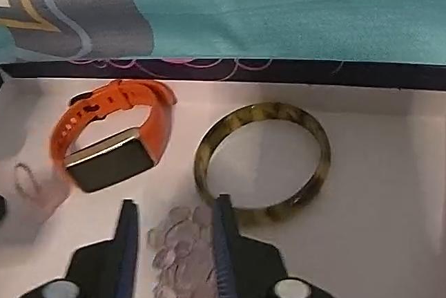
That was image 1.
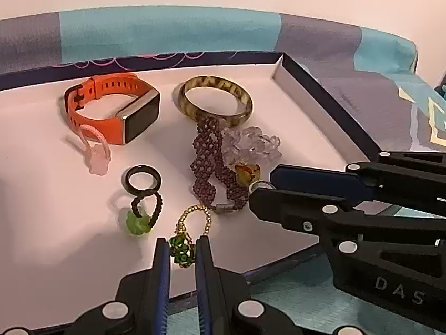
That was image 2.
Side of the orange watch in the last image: left.
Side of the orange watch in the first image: left.
